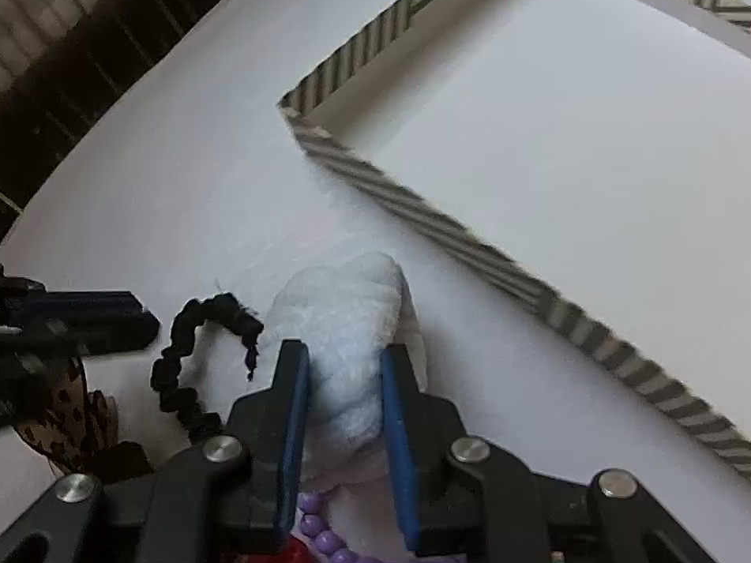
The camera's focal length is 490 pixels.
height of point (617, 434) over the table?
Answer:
0.000 meters
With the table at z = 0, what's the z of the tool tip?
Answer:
0.060 meters
